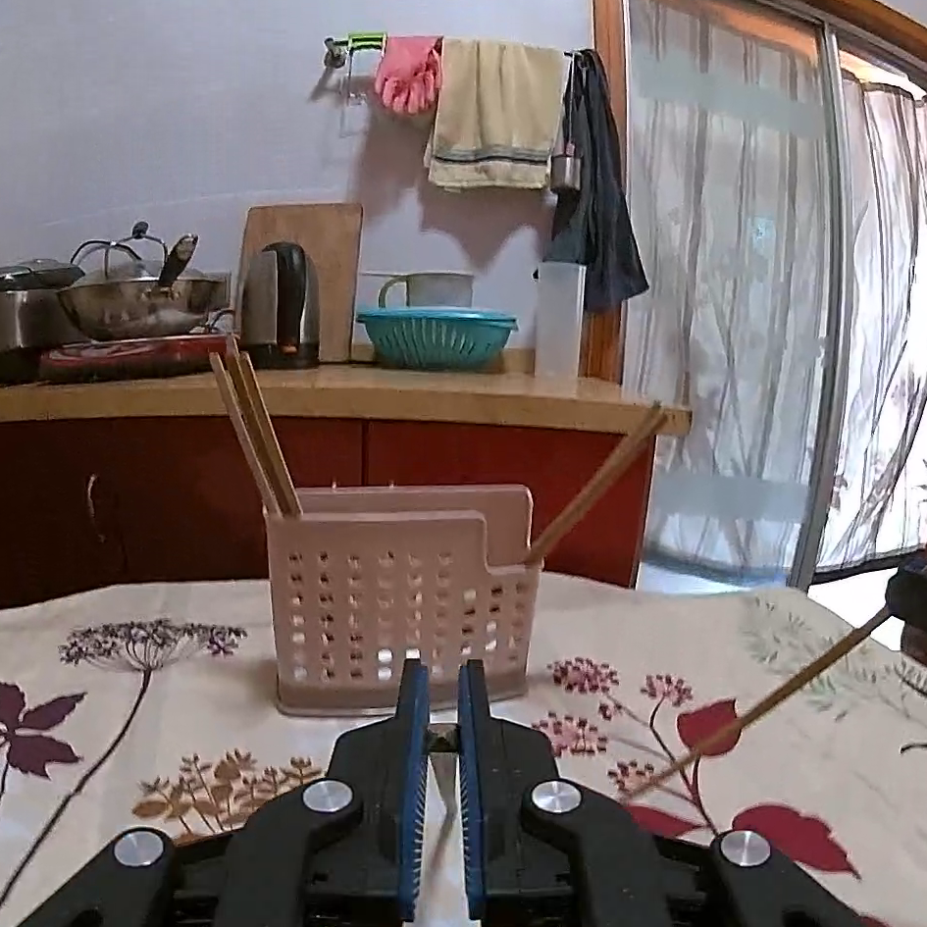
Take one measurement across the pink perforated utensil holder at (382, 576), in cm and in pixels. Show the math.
Actual size ≈ 17.5 cm
Edges: (272, 602), (535, 596)
Size in pixels = √((535 − 272)² + (602 − 596)²) = 263 px
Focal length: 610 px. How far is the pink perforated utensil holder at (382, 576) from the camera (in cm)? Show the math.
Depth = focal length × actual size ÷ size in pixels = 610 × 17.5 ÷ 263 = 40.6 cm
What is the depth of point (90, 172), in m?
1.087
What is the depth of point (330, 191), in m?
1.133
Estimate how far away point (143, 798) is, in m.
0.296
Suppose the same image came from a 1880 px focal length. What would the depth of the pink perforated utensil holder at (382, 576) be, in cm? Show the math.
Depth = focal length × actual size ÷ size in pixels = 1880 × 17.5 ÷ 263 = 125.1 cm
